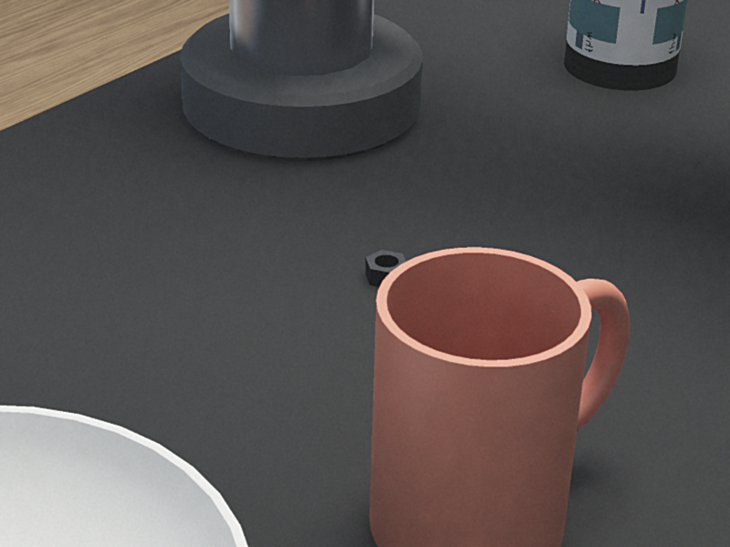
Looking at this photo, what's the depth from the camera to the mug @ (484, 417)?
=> 0.428 m
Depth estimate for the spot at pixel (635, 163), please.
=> 0.712 m
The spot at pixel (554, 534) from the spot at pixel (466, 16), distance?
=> 0.458 m
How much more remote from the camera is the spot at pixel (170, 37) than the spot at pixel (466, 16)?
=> 2.204 m
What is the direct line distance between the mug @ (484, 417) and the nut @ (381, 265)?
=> 0.202 m
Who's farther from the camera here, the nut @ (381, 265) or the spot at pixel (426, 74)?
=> the spot at pixel (426, 74)
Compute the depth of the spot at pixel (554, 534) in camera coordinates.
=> 0.471 m
